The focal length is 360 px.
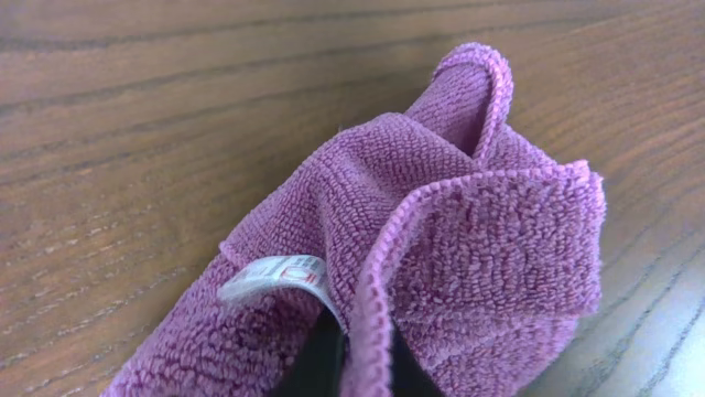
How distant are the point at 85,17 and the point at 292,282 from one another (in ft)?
0.473

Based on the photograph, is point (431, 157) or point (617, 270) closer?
point (431, 157)

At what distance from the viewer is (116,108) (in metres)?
0.138

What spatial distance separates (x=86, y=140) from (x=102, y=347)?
0.246ft

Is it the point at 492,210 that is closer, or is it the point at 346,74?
the point at 492,210

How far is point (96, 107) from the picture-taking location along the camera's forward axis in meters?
0.137

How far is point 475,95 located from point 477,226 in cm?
5.0

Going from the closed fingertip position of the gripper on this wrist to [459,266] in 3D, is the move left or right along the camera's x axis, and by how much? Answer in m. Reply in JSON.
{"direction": "right", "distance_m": 0.028}

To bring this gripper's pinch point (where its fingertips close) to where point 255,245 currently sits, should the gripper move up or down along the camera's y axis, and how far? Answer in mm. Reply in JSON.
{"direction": "up", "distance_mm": 21}

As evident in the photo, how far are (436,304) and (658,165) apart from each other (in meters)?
0.165

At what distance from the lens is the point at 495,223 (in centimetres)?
8.7

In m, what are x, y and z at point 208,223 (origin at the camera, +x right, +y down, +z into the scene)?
(-0.053, 0.010, 0.134)

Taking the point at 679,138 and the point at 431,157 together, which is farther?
the point at 679,138

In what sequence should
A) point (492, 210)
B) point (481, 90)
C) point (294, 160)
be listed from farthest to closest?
point (294, 160)
point (481, 90)
point (492, 210)

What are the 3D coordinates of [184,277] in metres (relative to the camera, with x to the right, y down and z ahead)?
(-0.059, 0.029, 0.128)

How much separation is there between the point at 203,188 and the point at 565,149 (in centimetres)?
16.5

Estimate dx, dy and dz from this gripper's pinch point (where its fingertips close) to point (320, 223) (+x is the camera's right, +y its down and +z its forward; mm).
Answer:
(-8, -28, 4)

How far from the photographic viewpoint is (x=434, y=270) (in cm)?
8.9

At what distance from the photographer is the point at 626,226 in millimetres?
166

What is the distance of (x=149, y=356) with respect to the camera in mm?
94

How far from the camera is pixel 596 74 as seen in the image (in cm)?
18.5

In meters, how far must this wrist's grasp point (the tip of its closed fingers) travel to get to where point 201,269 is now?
0.065

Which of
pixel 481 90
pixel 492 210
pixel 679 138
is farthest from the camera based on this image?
pixel 679 138

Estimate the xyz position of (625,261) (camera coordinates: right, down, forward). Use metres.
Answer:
(0.126, 0.030, 0.161)

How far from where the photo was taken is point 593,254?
3.50 inches

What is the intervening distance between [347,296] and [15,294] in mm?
117

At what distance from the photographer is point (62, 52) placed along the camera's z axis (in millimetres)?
139
